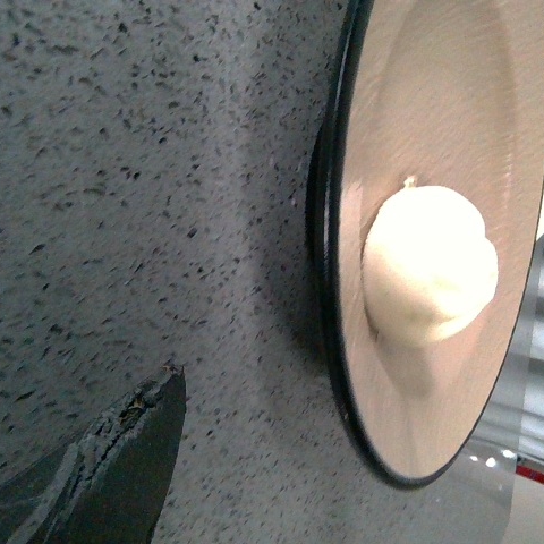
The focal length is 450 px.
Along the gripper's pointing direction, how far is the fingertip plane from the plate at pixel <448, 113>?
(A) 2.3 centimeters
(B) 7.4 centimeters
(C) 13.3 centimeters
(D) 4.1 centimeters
(C)
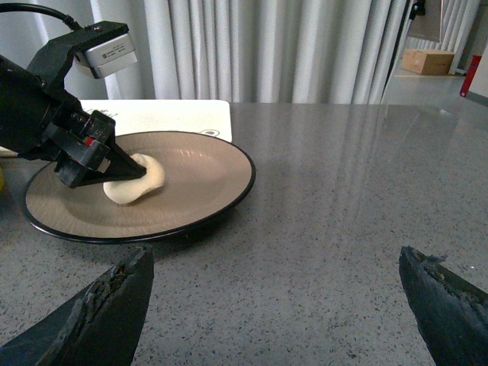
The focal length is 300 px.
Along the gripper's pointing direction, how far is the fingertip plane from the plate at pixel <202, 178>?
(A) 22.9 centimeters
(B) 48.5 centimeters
(A)
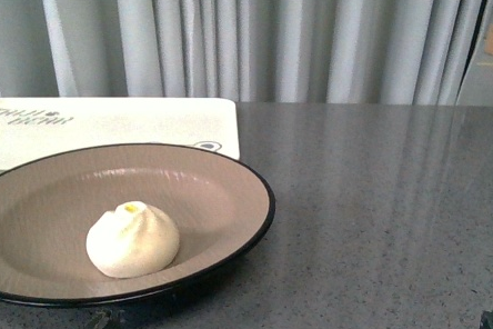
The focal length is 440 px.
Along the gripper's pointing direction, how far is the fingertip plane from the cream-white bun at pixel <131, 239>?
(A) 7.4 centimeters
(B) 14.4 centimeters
(B)
